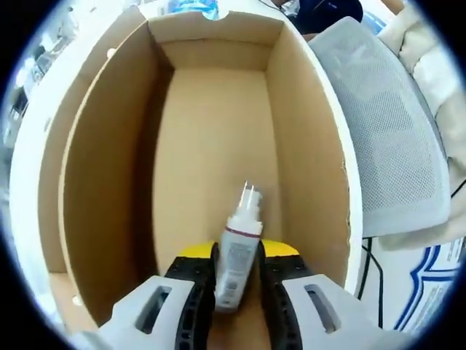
For this image, is the small spray bottle @ x=234, y=255 less than 20 centimeters away from the camera?
yes
closer one? the spot at pixel x=224, y=90 / the spot at pixel x=150, y=144
The spot at pixel x=150, y=144 is the nearer one.
Can you tell me which is farther away, the spot at pixel x=291, y=204 or the spot at pixel x=275, y=116?
I'd go with the spot at pixel x=275, y=116.
What's the distance from my viewpoint to the spot at pixel x=307, y=202?
Roughly 10.1 centimeters.
Say the depth of the spot at pixel x=349, y=228.
It's about 6.1 centimeters away.
